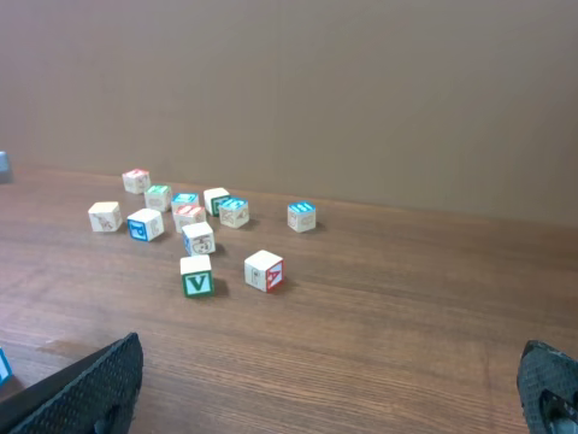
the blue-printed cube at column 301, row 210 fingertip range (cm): 43
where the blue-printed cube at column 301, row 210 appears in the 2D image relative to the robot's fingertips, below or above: above
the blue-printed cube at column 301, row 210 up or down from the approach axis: down
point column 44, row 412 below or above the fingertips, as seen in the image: below
